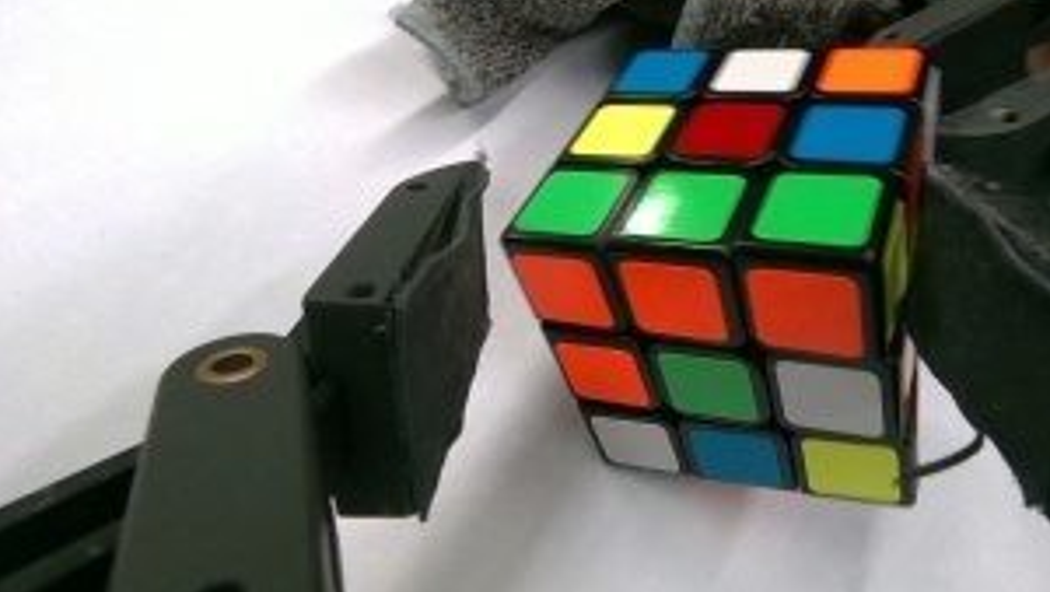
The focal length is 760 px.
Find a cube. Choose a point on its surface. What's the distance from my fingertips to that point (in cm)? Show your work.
Where the fingertips would meet: pixel (690, 220), depth ≈ 11.2 cm
Cube: pixel (722, 296), depth ≈ 9.3 cm
Forward = object depth − fingertip depth = 9.3 − 11.2 = -1.9 cm
Right of the fingertips ≈ 0.2 cm
Down from the fingertips ≈ 0.9 cm
Distance = √(forward² + right² + down²) = √((-1.9)² + 0.2² + 0.9²) = 2.1 cm
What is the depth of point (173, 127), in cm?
16.9
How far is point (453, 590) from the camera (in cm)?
12.4
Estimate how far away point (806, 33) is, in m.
0.189
